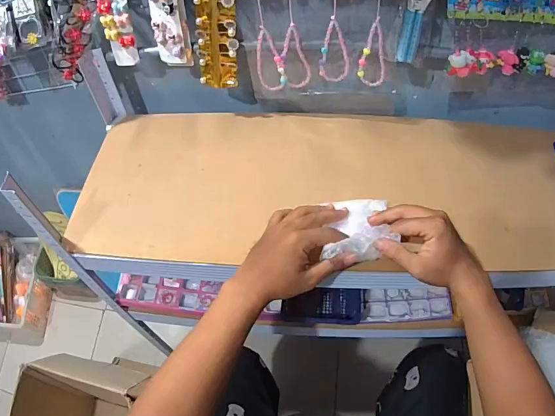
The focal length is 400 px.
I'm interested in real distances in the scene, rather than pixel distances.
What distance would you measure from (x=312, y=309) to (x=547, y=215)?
16.84 inches

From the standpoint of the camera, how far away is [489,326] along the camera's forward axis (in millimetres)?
401

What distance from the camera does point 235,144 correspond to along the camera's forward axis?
2.129 feet

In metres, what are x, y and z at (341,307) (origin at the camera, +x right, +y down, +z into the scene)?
(0.110, 0.173, 0.676)

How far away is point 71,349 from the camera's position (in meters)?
1.170

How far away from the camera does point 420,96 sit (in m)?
0.666

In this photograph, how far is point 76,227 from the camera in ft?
1.863

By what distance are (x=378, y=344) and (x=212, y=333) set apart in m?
0.810

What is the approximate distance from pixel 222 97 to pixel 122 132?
0.632ft

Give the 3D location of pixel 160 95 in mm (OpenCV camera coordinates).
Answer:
(-225, -216, 728)

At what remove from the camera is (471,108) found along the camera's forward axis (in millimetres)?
668

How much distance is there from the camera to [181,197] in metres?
0.580

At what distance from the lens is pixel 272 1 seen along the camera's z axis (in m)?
0.529

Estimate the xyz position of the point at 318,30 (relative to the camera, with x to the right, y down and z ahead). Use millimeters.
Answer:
(64, -280, 587)

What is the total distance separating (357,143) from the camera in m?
0.629
